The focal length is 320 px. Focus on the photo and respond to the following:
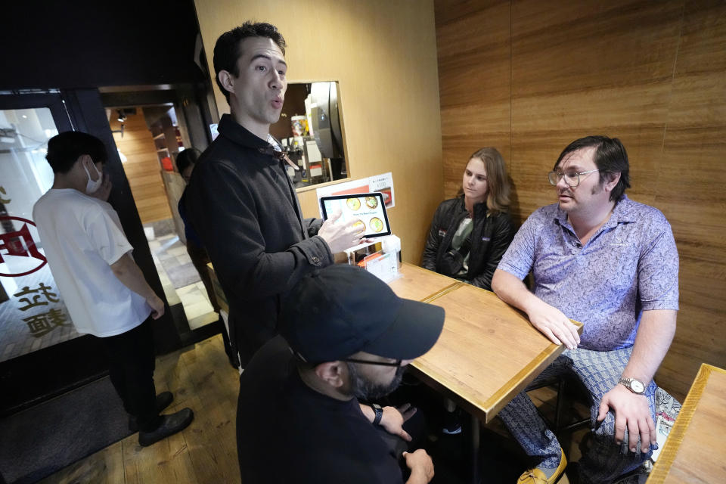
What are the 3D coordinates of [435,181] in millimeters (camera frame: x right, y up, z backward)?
(600, 501, -2660)

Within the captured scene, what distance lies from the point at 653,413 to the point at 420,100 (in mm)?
2167

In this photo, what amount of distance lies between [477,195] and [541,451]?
1.42m

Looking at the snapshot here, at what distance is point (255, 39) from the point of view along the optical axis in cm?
108

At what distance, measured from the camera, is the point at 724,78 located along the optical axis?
138 centimetres

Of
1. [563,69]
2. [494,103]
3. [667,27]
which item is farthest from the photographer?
[494,103]

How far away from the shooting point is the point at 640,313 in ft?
4.64

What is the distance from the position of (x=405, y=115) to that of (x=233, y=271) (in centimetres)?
183

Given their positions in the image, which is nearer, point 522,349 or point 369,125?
point 522,349

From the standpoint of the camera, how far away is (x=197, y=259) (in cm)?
270

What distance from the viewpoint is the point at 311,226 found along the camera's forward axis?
149cm

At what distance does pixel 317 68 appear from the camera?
1911 mm

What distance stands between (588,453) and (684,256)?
112 centimetres

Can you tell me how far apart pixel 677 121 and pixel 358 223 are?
1.59 m

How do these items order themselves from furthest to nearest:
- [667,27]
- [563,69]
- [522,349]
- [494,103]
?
1. [494,103]
2. [563,69]
3. [667,27]
4. [522,349]

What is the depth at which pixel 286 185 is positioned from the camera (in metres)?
1.21

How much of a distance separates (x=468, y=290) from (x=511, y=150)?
1.15 m

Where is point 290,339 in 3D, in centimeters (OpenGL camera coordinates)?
(-15, -21, -69)

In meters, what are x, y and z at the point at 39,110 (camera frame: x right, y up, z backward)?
(-2.05, 0.84, -2.05)

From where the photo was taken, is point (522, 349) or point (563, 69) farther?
point (563, 69)

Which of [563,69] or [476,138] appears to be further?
[476,138]

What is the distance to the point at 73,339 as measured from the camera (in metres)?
2.38

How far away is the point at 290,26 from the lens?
1775 mm
